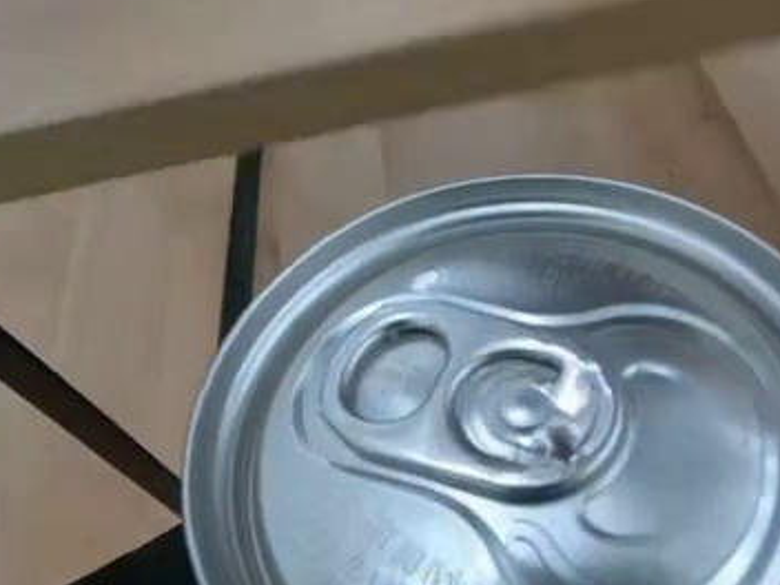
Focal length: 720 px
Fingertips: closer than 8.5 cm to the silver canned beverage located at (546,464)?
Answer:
yes
